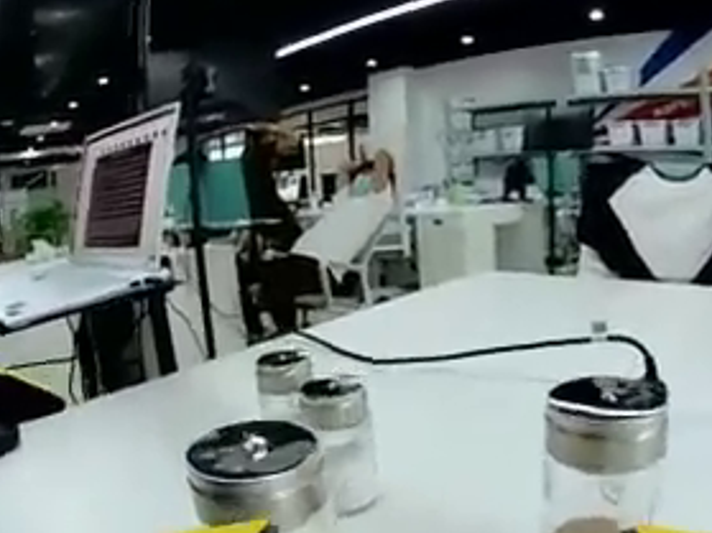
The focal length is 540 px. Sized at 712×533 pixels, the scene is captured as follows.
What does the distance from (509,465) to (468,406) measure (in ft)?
0.394

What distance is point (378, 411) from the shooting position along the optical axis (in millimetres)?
509

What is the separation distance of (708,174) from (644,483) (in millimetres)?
1185

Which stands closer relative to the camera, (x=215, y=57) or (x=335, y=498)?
(x=335, y=498)

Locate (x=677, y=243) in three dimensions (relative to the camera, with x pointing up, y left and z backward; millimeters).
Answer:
(59, -727, -1069)

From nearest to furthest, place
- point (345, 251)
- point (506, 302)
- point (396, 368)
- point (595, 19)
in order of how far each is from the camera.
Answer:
point (396, 368) < point (506, 302) < point (345, 251) < point (595, 19)

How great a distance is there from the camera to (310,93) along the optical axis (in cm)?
646.0

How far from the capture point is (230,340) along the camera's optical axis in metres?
2.338

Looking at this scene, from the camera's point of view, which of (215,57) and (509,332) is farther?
(215,57)

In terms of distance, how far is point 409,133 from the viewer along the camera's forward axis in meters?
6.161

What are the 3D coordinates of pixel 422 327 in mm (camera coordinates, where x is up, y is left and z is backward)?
(-92, -99, -804)

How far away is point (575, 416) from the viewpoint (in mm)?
190

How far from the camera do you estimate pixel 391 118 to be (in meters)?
5.972

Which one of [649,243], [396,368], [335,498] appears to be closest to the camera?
[335,498]

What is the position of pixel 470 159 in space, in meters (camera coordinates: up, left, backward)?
(1.197, -1.247, -5.780)

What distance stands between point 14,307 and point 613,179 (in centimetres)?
124.7

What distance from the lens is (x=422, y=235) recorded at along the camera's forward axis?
3.632 metres

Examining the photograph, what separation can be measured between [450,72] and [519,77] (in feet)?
2.811

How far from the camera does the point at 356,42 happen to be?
19.175 ft

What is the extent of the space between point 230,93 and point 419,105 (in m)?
4.413

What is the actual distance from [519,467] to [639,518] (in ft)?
0.629

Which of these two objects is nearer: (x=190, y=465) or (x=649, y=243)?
(x=190, y=465)

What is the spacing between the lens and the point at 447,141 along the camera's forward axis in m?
5.952
